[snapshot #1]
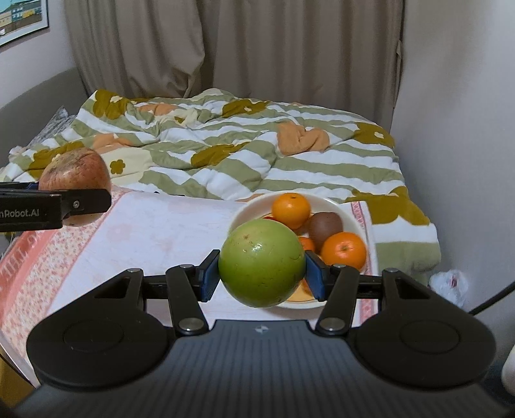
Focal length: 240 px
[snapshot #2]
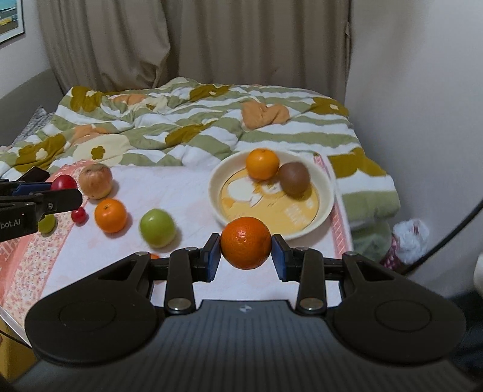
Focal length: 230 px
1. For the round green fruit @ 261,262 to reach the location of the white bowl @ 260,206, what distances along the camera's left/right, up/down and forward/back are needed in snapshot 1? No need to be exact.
0.00 meters left, then 0.02 meters up, then 0.27 meters forward
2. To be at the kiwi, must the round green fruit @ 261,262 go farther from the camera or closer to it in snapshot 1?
farther
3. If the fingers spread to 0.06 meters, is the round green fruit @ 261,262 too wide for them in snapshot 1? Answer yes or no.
no
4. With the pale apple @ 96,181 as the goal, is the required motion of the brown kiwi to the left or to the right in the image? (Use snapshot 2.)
left
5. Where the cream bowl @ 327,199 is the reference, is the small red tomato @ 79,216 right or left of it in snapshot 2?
left
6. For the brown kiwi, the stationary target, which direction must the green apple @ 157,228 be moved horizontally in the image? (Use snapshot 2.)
right
